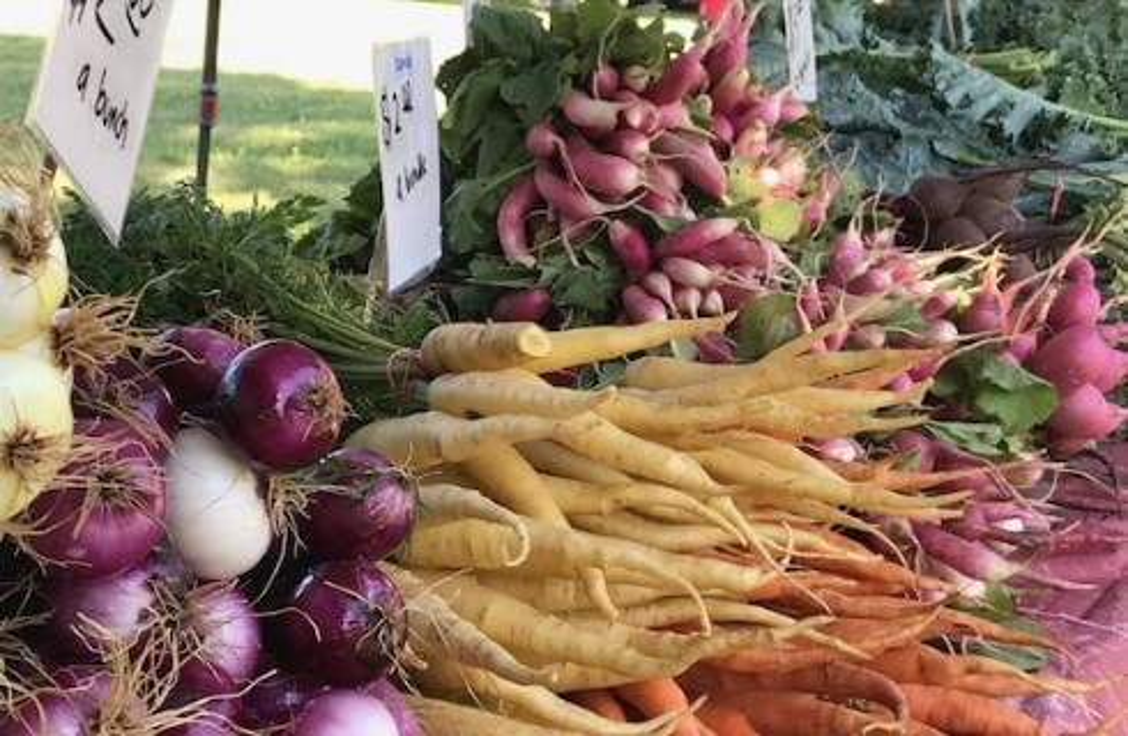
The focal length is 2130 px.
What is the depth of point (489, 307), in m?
1.603
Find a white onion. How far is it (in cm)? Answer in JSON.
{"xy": [215, 507], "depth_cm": 100.5}
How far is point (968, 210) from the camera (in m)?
1.840
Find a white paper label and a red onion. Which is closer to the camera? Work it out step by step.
White paper label: pixel (408, 159), depth ≈ 150.5 cm
Red onion: pixel (100, 504), depth ≈ 93.9 cm
Depths: 93.9 < 150.5
Answer: red onion
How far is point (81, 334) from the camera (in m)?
0.948
